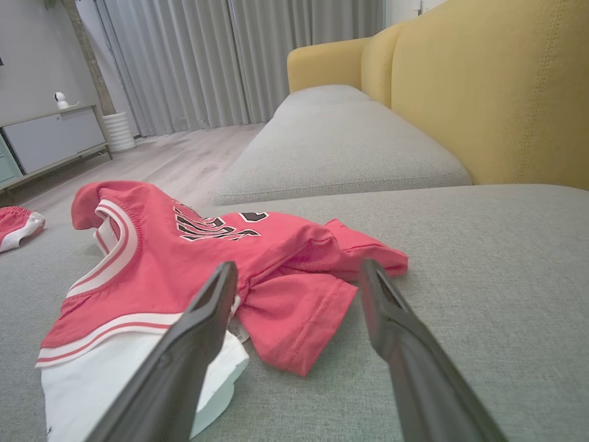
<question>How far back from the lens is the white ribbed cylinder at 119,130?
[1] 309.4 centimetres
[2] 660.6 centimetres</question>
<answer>1</answer>
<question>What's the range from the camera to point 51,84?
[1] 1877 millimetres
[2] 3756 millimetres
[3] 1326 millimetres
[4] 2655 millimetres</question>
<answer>4</answer>
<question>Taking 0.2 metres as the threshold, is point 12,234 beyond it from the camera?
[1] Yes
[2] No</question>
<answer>1</answer>
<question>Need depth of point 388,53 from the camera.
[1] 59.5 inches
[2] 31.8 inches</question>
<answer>1</answer>
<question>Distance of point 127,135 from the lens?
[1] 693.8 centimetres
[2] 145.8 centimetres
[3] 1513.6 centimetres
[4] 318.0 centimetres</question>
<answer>4</answer>
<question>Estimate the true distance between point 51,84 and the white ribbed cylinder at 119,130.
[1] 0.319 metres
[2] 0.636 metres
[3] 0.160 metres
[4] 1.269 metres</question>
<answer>2</answer>
